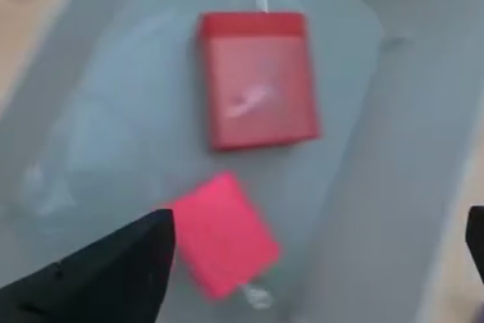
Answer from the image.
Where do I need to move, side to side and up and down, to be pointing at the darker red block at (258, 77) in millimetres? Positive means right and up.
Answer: -20, 25
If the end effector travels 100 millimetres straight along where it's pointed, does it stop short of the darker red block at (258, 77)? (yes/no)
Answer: No
